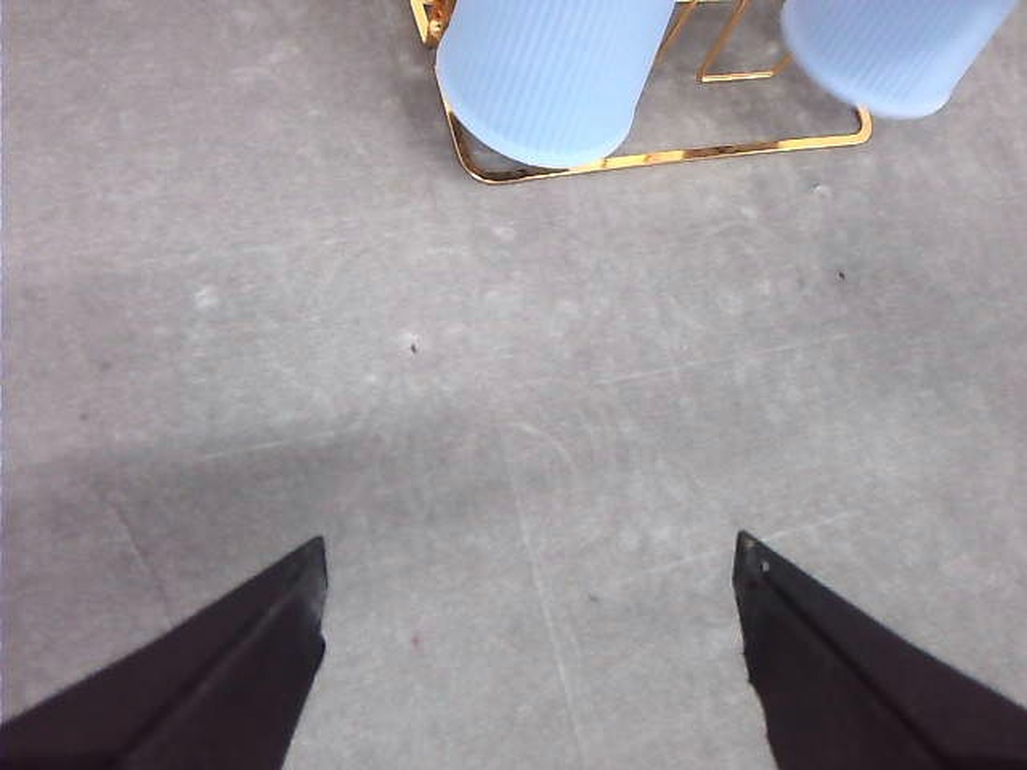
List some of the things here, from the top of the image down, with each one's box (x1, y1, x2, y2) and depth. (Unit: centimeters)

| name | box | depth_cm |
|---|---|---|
| light blue cup | [436, 0, 674, 168] | 26.2 |
| light blue cup | [781, 0, 1017, 119] | 30.0 |

